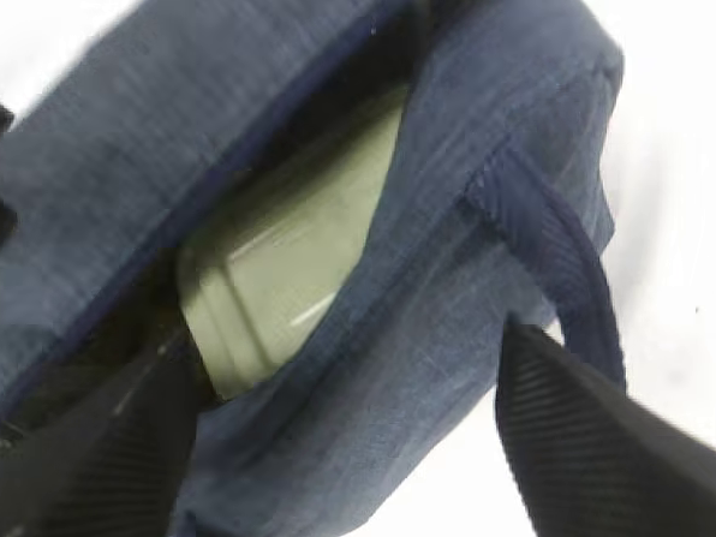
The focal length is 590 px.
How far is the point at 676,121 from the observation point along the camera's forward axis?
0.30m

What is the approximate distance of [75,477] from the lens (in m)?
0.07

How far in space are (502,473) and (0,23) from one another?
18.25 inches

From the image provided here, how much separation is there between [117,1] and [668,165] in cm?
37.3

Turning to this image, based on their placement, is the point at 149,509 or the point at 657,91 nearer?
the point at 149,509

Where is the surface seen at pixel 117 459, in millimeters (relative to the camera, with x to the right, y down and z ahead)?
(-34, 27, 84)

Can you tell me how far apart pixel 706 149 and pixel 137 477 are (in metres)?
0.31

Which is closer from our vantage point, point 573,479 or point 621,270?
point 573,479

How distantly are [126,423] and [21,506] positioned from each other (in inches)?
0.92

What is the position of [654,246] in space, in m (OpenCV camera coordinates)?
(0.146, -0.011, 0.294)

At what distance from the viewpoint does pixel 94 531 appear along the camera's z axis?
0.08m

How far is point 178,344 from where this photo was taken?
108mm

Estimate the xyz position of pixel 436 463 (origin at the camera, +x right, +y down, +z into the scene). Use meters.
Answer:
(0.039, 0.096, 0.299)

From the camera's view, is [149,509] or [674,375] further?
[674,375]

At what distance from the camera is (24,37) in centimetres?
42.7

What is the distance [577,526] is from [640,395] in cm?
21.9

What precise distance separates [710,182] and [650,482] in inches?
10.68

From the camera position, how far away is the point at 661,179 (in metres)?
0.30

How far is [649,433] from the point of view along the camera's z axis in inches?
3.26

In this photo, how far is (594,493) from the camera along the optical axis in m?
0.08

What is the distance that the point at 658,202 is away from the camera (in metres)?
0.30
